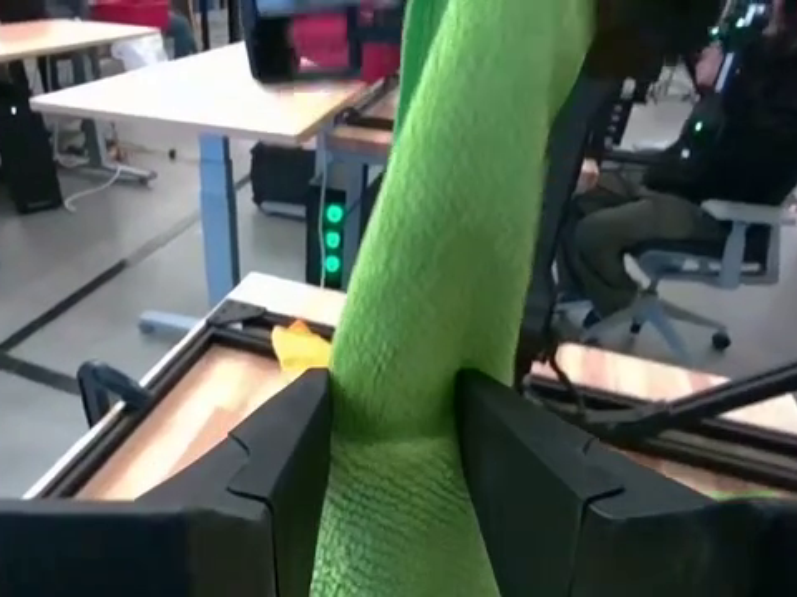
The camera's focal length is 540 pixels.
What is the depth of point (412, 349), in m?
0.097
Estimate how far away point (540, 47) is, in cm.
9.1
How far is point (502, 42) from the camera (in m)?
0.089
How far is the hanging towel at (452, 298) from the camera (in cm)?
10.4
